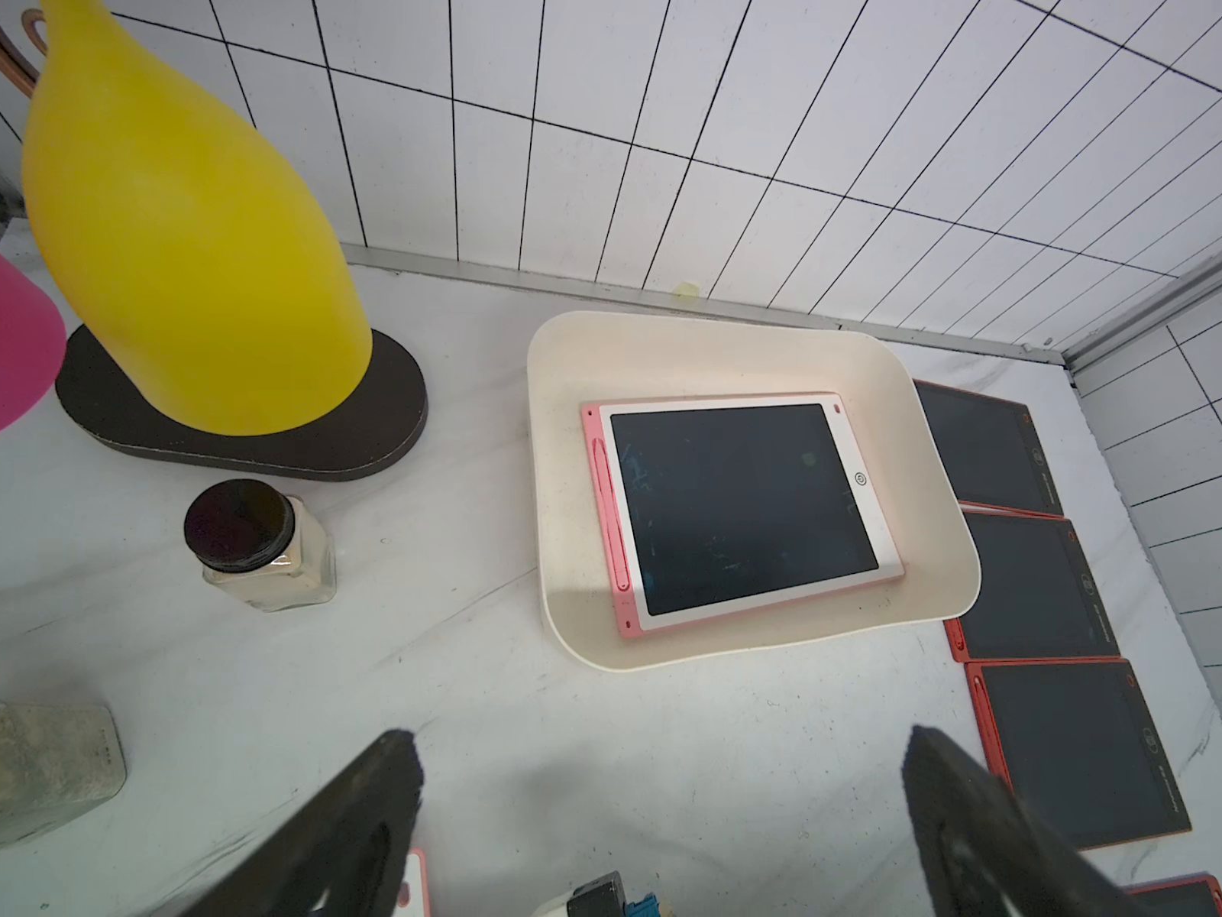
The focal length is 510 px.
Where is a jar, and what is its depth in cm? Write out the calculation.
Pixel: (260, 542)
Edge pixels: (237, 597), (291, 496)
Size in pixels = sqrt((291 - 237)**2 + (597 - 496)**2) = 115 px
True size ~ 6.1 cm
Depth = focal length * true size / size in pixels = 510 * 6.1 / 115 = 27.1 cm
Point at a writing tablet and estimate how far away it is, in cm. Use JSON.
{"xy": [1070, 737], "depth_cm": 47.7}
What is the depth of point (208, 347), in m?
0.167
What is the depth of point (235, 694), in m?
0.305
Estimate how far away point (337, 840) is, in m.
0.072
